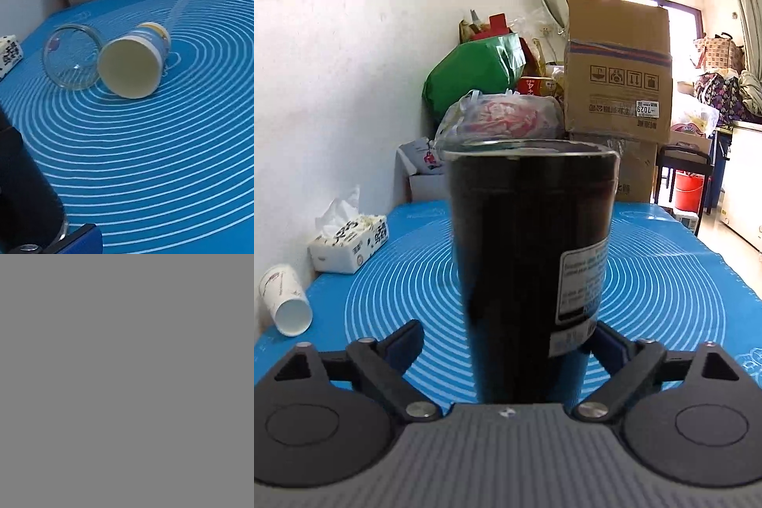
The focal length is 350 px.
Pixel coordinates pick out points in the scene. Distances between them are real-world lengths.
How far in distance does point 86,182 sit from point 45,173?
57 mm

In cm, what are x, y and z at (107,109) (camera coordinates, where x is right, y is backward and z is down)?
(-2.2, -39.9, -1.9)

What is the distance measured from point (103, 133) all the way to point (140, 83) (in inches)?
2.70

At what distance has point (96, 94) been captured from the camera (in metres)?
0.435

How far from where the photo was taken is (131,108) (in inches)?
15.08

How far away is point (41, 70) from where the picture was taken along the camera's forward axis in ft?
1.832

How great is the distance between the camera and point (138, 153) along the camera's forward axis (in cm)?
32.2

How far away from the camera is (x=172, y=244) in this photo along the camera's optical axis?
233mm

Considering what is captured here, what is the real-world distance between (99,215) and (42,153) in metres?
0.127

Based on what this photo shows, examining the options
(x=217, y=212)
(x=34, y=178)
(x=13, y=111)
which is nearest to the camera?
(x=34, y=178)

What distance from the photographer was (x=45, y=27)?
0.758 metres

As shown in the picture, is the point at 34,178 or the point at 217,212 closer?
the point at 34,178

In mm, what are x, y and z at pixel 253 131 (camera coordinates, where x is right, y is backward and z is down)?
(109, -292, 3)

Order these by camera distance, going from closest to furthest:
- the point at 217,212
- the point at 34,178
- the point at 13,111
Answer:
the point at 34,178, the point at 217,212, the point at 13,111

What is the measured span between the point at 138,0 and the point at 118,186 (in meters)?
0.510

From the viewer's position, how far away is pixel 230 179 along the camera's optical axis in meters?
0.259

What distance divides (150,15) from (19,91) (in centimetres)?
25.5

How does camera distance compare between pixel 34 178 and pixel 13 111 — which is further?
pixel 13 111

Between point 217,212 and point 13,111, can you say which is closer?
point 217,212

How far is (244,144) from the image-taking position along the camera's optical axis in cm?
28.3

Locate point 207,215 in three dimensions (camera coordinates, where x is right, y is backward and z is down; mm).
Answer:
(56, -241, 63)

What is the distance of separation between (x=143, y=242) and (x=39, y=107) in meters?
0.276

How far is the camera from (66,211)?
0.295 meters
